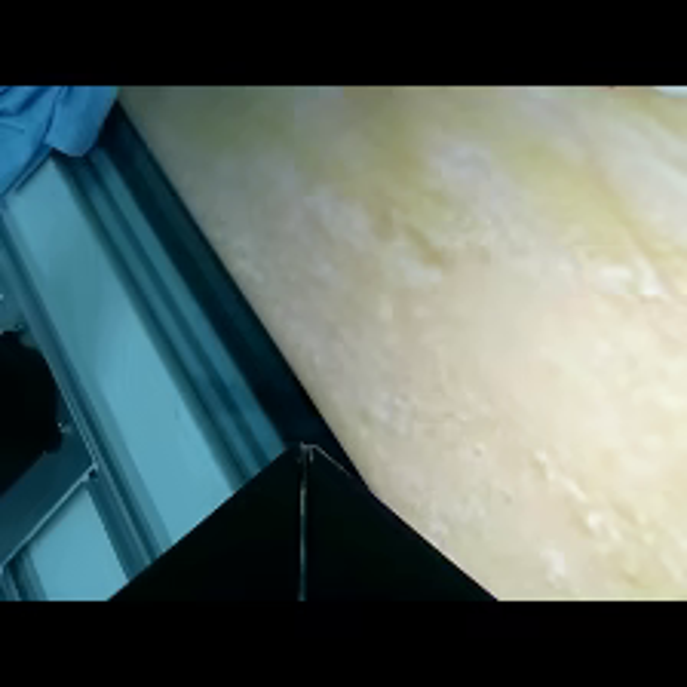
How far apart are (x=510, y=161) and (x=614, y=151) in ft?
0.164

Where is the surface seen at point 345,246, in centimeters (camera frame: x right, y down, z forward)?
(2.7, -7.9, 41.5)

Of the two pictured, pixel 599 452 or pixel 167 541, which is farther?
pixel 167 541

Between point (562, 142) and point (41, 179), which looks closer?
point (562, 142)

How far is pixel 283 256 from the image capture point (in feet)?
1.439

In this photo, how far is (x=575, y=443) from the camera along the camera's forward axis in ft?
1.072

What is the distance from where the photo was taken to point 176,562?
15.0 centimetres

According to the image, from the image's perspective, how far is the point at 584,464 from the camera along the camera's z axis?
1.062ft

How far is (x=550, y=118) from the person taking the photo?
0.353 m

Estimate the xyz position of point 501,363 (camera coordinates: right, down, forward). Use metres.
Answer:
(0.101, -0.009, 0.352)

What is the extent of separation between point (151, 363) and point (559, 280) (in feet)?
0.923

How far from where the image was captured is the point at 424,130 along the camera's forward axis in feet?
1.296

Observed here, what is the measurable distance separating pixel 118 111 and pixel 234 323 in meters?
0.240

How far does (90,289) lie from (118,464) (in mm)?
144

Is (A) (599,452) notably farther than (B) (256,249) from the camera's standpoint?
No

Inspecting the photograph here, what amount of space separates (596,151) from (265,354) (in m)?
0.214

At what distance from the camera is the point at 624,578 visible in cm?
31.0

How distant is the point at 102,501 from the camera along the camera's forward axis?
493mm

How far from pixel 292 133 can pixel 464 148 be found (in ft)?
0.403

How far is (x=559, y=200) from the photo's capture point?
34.5cm

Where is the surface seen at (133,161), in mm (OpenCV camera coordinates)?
(-128, -170, 547)
